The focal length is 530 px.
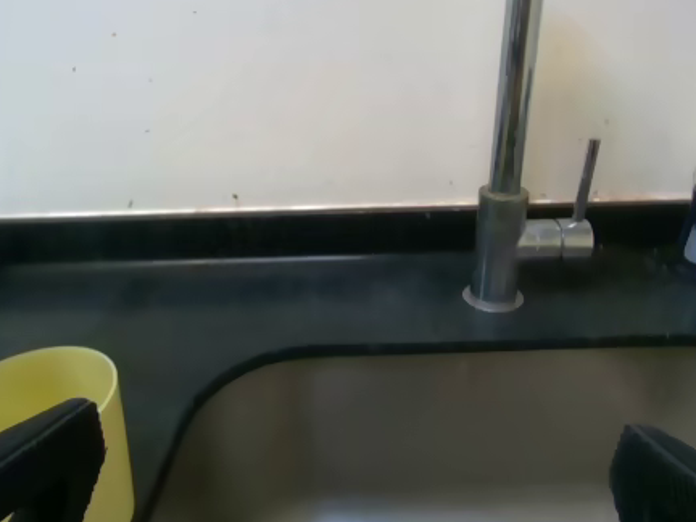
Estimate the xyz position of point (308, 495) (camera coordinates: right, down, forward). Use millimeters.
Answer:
(-26, 158, 357)

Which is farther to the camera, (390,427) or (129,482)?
(390,427)

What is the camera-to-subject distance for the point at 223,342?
0.354 m

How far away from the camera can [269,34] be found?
381mm

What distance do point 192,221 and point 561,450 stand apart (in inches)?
12.79

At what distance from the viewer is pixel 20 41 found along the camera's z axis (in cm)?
38.7

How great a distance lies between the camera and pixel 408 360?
1.135ft

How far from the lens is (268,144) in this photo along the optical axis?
41.5 centimetres

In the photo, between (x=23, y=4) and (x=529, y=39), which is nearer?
(x=529, y=39)

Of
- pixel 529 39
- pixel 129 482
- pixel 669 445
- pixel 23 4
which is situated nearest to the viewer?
pixel 669 445

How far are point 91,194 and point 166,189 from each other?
6.4cm

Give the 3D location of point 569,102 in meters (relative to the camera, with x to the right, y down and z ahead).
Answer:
(0.173, -0.123, 0.403)

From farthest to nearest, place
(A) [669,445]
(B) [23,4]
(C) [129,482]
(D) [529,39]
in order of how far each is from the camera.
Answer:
(B) [23,4]
(D) [529,39]
(C) [129,482]
(A) [669,445]

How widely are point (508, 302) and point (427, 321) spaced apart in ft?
0.197

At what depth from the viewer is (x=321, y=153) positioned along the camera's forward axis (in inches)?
16.43

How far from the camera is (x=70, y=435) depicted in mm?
88

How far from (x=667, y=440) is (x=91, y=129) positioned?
43.6 cm

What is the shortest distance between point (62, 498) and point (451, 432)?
0.308m

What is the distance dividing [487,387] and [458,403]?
2.2 centimetres

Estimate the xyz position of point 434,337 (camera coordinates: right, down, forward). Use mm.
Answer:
(57, 50, 345)

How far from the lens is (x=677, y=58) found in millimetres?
387

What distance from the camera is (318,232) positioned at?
428mm

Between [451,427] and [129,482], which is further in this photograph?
[451,427]
